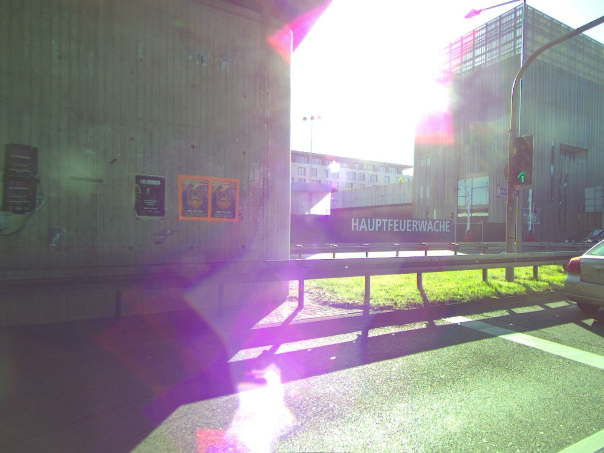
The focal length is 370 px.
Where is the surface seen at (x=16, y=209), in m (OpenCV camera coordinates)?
(-3.53, -0.20, 4.79)

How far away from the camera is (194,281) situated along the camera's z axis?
16.4 feet

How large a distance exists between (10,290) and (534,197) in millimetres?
51566

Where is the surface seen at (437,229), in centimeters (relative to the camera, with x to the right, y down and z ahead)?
(1367, 29, 3670)

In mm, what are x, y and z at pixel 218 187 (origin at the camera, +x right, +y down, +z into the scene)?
(-1318, -600, 5981)

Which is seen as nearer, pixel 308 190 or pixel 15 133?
pixel 15 133

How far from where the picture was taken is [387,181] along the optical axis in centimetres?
6377

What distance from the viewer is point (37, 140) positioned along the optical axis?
4.89 metres

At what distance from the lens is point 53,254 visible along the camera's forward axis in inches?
196

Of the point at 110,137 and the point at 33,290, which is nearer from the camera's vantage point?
the point at 33,290

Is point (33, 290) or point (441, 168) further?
point (441, 168)

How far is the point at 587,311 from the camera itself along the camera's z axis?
6164 millimetres

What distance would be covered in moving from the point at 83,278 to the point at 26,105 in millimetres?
2274

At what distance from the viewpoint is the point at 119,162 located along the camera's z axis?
17.4 feet

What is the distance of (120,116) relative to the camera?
5328 millimetres

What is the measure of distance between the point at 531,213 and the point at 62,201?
4257cm

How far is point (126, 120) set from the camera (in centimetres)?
538

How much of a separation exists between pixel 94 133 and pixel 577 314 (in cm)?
795

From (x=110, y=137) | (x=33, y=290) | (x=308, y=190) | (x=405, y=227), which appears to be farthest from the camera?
(x=405, y=227)

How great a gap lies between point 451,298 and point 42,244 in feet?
20.6

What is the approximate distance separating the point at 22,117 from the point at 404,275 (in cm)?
739

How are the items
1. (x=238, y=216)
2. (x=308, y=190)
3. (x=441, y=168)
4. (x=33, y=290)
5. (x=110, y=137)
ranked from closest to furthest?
(x=33, y=290) → (x=110, y=137) → (x=238, y=216) → (x=308, y=190) → (x=441, y=168)

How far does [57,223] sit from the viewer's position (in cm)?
499
